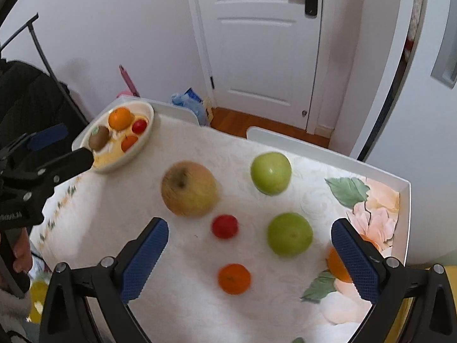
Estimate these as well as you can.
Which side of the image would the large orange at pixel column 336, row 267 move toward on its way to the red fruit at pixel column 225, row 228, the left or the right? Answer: left
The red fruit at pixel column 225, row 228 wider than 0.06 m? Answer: nope
